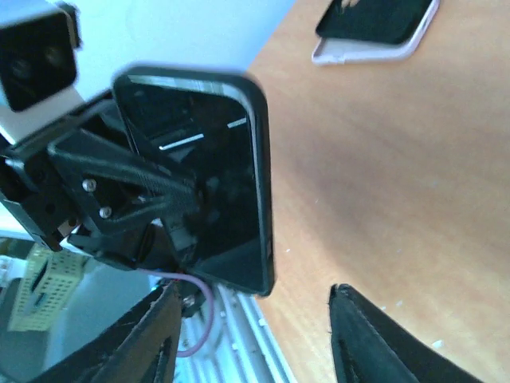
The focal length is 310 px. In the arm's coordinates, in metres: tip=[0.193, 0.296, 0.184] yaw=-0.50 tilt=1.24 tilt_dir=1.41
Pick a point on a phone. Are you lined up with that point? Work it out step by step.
Phone: at (369, 31)
Spot straight below the gripper: (449, 365)
Gap right in the image ≈ 0.037 m (measured parallel to the ground, though from here the point appears left of the landing spot)
Gap up in the image ≈ 0.338 m
Image right, in the arm's axes = (cos(yaw), sin(yaw)) = (cos(-0.50), sin(-0.50)) = (0.878, -0.479)
Image up, in the arm's axes = (-sin(yaw), cos(yaw)) = (0.479, 0.878)
Move = gap right × image right + gap up × image up = 0.037 × (0.878, -0.479) + 0.338 × (0.479, 0.878) = (0.194, 0.279) m
Target = tip + move = (0.193, 0.296) + (0.194, 0.279) = (0.387, 0.575) m
Length of the move = √(0.194² + 0.279²) = 0.340 m
Lined up (within 0.02 m)? 0.340 ≥ 0.02, so no
